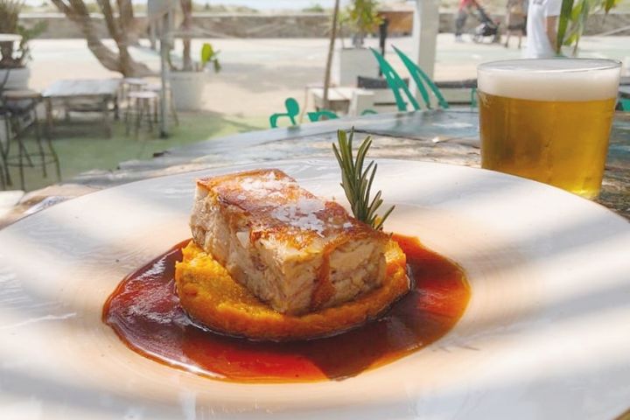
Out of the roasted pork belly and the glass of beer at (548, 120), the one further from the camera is the glass of beer.
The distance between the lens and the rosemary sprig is 18 in.
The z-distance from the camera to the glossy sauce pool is 15 in.
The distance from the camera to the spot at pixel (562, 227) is 17 in.
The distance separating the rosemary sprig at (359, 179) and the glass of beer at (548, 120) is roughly 5 in.
